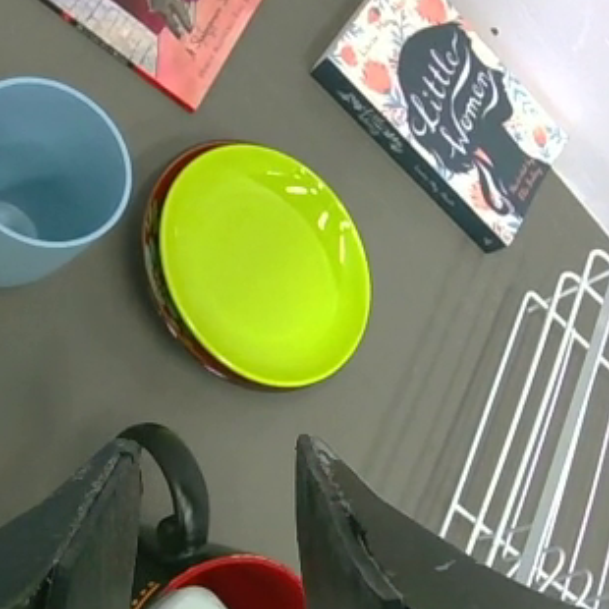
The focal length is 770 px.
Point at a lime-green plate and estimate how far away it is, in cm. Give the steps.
Pixel: (264, 256)
Edges: (208, 151), (321, 378)
Size in pixels = √((321 - 208)² + (378 - 151)²) = 254 px
Physical size ≈ 15.1 cm
Depth = focal length · physical size / size in pixels = 770 · 15.1 / 254 = 45.8 cm
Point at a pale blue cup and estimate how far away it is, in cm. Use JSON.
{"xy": [36, 179], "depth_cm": 40.2}
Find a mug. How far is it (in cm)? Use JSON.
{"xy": [260, 590], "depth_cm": 33.5}
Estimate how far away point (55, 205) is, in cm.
40.8
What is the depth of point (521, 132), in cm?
60.8
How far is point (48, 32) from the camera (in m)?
0.461
